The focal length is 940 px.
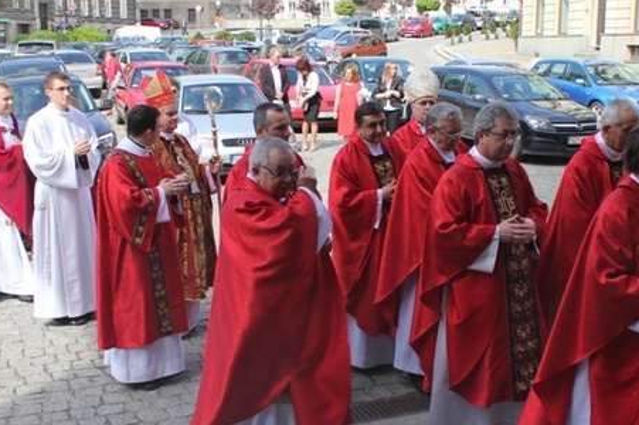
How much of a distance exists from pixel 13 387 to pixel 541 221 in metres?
3.84

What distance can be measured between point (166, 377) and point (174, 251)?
2.98ft

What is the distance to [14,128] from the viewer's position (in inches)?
352

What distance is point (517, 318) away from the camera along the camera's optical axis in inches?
208

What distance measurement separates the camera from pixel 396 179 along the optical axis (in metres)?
6.76

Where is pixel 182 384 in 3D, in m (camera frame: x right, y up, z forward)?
(-0.98, -1.23, 6.65)

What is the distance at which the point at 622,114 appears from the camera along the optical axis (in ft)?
18.0

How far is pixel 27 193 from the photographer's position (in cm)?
865

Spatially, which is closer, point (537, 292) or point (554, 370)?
point (554, 370)

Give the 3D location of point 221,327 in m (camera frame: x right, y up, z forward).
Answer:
(-0.49, -0.58, 4.69)

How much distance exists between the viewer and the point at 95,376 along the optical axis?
269 inches

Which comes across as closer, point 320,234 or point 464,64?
point 320,234

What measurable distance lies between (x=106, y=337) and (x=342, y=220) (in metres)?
1.81

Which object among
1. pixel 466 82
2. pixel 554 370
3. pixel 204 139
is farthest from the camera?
pixel 466 82

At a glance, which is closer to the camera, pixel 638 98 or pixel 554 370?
pixel 554 370

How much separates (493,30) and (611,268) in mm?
52931

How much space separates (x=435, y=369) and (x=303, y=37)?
160 ft

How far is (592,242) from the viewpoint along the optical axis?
4.26 meters

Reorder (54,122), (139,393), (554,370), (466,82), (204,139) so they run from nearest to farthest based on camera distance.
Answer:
(554,370) < (139,393) < (54,122) < (204,139) < (466,82)

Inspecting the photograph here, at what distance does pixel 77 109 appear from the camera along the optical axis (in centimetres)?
819

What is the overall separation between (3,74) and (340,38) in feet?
78.2

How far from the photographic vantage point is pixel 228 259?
4.68m

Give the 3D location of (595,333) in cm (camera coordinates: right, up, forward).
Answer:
(125, -55, 422)
